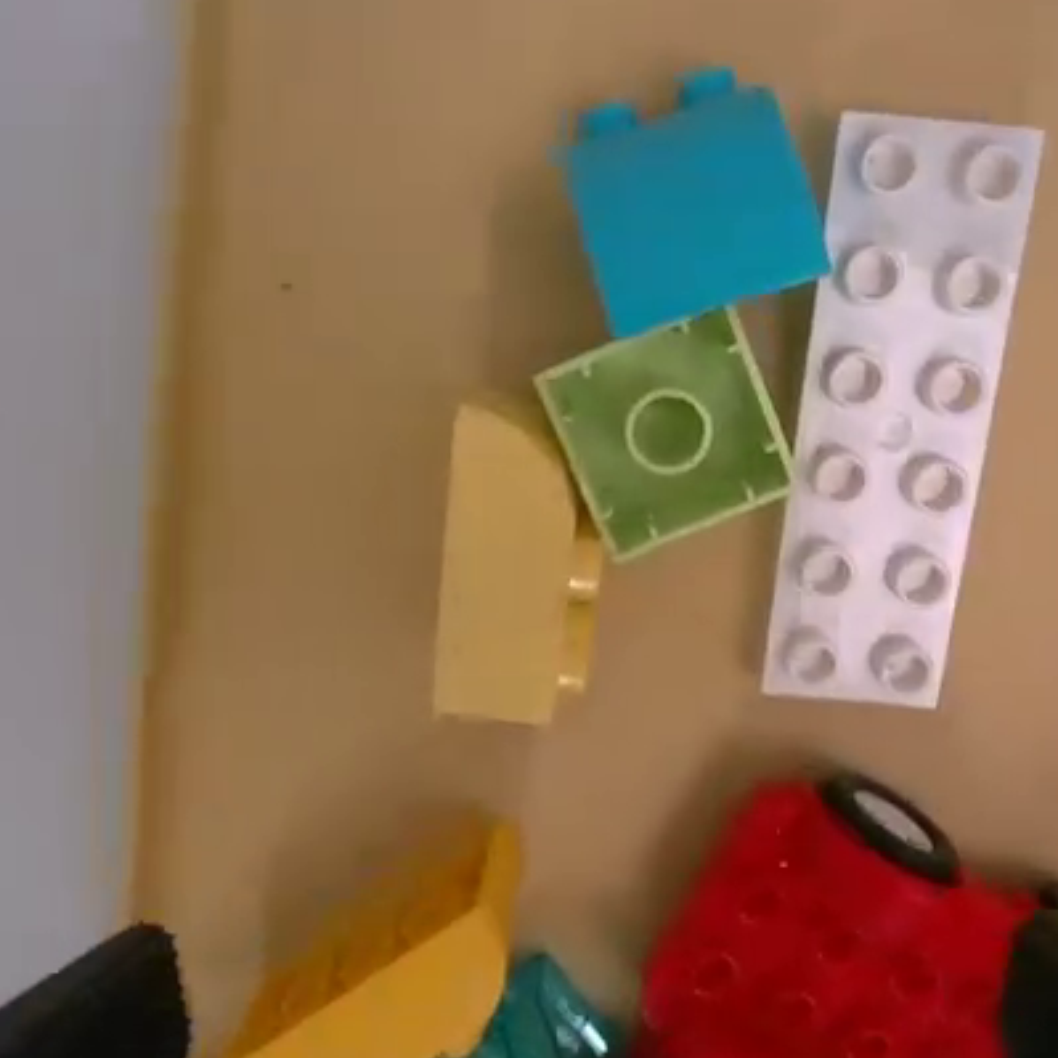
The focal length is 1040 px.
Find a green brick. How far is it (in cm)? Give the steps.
Pixel: (664, 420)
Edge pixels: (574, 468), (764, 393)
Span in pixels = √((764 - 574)² + (468 - 393)²) = 204 px
Physical span ≈ 3.2 cm
Distance from the camera = focal length × physical span / span in pixels = 1040 × 3.2 / 204 = 16.3 cm
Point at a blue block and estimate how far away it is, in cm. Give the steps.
Pixel: (693, 200)
Edge pixels: (582, 230), (800, 162)
Span in pixels = √((800 - 582)² + (230 - 162)²) = 228 px
Physical span ≈ 3.3 cm
Distance from the camera = focal length × physical span / span in pixels = 1040 × 3.3 / 228 = 15.1 cm
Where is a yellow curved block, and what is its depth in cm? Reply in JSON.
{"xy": [393, 990], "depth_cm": 18.4}
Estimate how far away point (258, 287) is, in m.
0.18
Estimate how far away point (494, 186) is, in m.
0.17
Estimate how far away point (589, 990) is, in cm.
22.0
